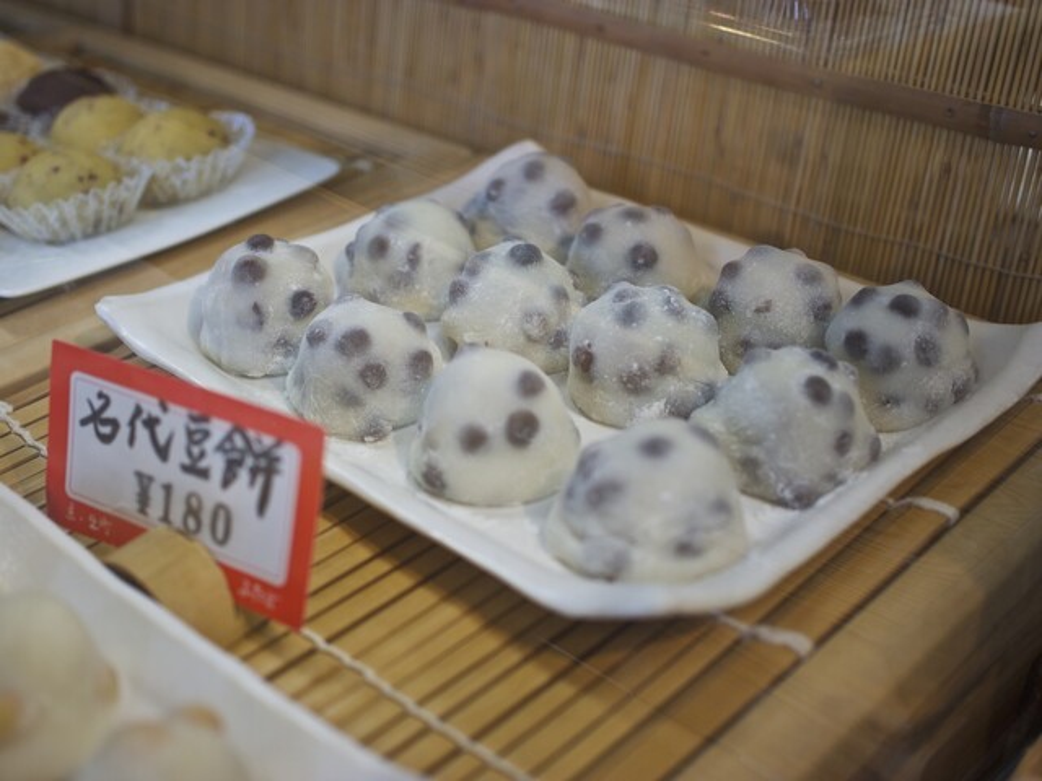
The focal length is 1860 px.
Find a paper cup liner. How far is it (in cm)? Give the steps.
Location: (201, 166)
Endpoints: (144, 202), (254, 129)
Size in the image = sqrt((254 - 144)**2 + (202 - 129)**2) = 132 px
Real size ~ 5.4 cm
Distance from the camera = focal length * real size / size in the image = 1860 * 5.4 / 132 = 76.1 cm
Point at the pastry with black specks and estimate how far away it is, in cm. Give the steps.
Location: (648, 506)
Endpoints: (542, 527), (736, 488)
Size in the image = sqrt((736 - 542)**2 + (527 - 488)**2) = 198 px
Real size ~ 5.4 cm
Distance from the camera = focal length * real size / size in the image = 1860 * 5.4 / 198 = 50.7 cm
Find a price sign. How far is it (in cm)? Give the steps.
Location: (184, 472)
Endpoints: (51, 397), (311, 544)
Size in the image = sqrt((311 - 51)**2 + (544 - 397)**2) = 299 px
Real size ~ 8.2 cm
Distance from the camera = focal length * real size / size in the image = 1860 * 8.2 / 299 = 51.0 cm
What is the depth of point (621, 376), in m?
0.59
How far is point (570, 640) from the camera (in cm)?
51.4
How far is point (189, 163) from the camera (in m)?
0.76
